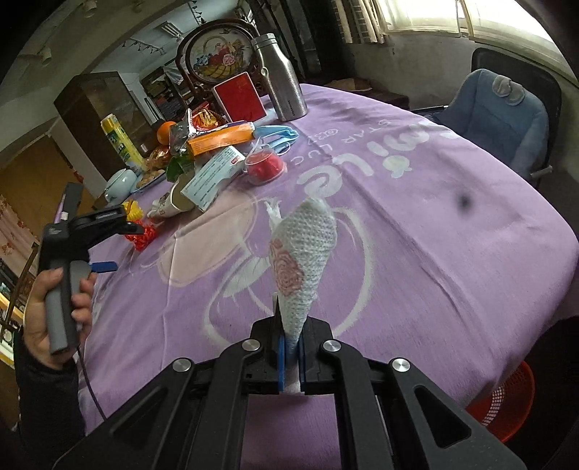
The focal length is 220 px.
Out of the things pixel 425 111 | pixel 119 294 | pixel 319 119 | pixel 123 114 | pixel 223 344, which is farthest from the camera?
pixel 123 114

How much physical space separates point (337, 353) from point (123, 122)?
3.67 metres

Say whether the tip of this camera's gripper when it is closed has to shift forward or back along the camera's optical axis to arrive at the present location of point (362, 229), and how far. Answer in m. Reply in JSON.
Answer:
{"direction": "forward", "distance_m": 0.054}

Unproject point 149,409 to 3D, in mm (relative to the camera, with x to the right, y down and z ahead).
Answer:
(-42, 48, 43)

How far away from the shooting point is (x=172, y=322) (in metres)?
0.19

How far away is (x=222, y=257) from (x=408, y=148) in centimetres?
25.2

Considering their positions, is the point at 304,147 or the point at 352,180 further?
the point at 304,147

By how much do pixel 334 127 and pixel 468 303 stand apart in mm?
332

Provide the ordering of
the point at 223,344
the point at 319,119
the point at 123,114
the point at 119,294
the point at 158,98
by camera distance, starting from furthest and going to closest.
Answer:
the point at 158,98
the point at 123,114
the point at 319,119
the point at 119,294
the point at 223,344

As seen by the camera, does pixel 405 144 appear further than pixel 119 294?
No

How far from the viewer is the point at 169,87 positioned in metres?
3.40

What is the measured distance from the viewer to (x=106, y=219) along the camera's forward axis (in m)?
0.20

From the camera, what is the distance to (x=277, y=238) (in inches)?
3.29

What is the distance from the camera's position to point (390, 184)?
0.670ft

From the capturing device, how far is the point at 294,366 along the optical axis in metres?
0.08

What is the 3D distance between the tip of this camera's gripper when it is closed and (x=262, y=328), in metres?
0.04

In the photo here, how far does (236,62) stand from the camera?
0.48 metres

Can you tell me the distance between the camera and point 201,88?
499 mm

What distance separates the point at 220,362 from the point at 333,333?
9.1 cm

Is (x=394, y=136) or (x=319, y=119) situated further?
(x=319, y=119)

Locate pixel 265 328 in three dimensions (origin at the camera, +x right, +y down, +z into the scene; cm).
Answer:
(-1.0, 3.4, 8.8)

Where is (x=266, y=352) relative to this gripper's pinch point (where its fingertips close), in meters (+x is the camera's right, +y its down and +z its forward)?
(-0.010, 0.002, -0.055)

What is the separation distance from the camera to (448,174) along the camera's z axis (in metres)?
0.18

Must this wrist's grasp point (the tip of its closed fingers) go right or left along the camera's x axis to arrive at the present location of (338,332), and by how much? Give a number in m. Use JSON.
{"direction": "right", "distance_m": 0.030}

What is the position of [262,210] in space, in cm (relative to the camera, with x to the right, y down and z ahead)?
(-3.1, -4.1, 25.0)

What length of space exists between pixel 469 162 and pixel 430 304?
17.9 centimetres

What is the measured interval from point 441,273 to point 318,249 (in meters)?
0.11
